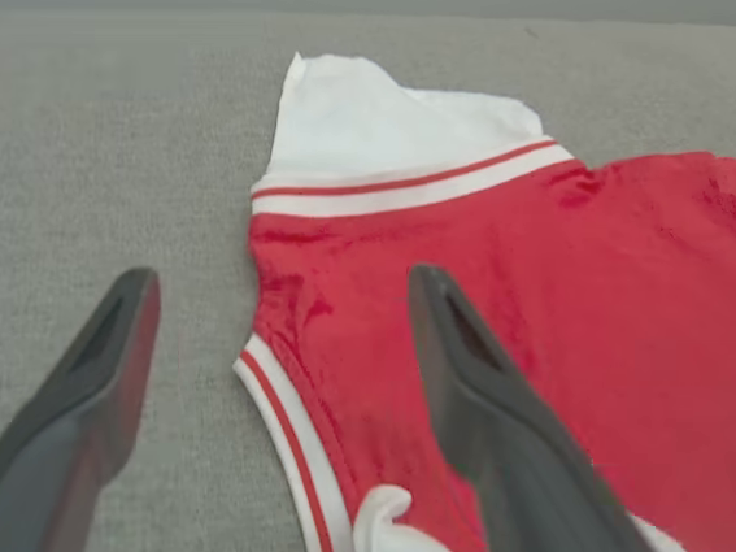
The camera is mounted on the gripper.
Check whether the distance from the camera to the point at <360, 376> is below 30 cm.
Yep.

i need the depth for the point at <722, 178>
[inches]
13.4 in or so.

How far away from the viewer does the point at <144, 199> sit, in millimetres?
That's 269 mm.

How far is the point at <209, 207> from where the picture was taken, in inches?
10.8 in, roughly.

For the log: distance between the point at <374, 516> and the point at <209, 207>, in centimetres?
Somewhere around 14.8 cm.

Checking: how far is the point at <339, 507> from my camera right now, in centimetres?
It's about 20.8 cm away.

